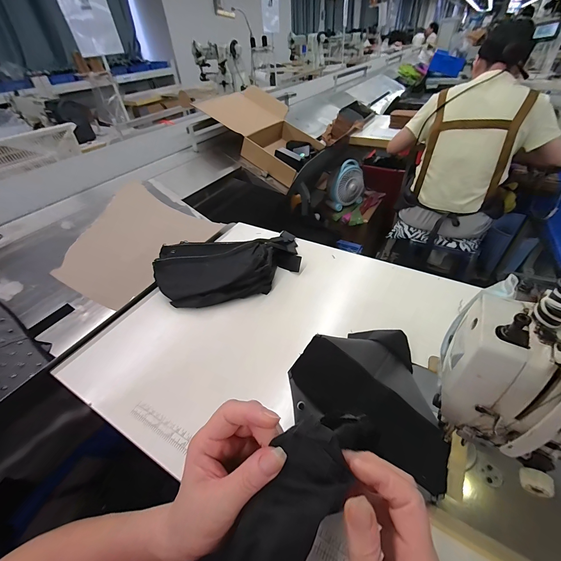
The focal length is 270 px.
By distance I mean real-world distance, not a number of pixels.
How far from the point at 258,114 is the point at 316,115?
27.47 inches

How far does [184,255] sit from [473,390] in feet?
1.823

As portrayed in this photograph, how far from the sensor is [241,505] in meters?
0.191

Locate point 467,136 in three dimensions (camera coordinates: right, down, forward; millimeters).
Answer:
(708, -544, 1036)

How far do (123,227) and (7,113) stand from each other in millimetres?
1673

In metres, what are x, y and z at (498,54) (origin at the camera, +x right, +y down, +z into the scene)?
(0.802, -0.833, 1.010)

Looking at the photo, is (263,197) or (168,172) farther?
(263,197)

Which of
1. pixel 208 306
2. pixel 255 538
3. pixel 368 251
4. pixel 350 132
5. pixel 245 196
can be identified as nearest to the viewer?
pixel 255 538

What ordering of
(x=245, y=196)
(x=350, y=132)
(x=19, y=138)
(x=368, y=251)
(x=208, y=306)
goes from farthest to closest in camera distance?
(x=245, y=196)
(x=368, y=251)
(x=350, y=132)
(x=19, y=138)
(x=208, y=306)

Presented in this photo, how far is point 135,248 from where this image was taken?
749 mm

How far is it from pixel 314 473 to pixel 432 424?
23.5cm

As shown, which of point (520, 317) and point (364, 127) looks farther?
point (364, 127)

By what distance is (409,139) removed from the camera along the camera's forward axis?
1206 millimetres

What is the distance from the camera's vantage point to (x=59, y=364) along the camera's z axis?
45.8 cm

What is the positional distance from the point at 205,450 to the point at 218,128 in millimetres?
1236

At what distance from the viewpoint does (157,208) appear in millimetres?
838

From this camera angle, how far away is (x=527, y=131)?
102.3 centimetres

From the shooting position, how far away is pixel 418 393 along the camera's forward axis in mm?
382

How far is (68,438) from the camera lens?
2.040 ft

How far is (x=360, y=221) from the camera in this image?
154.8 centimetres

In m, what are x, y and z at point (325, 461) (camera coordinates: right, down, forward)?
(0.033, 0.133, 0.201)

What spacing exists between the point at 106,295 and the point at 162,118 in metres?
1.248
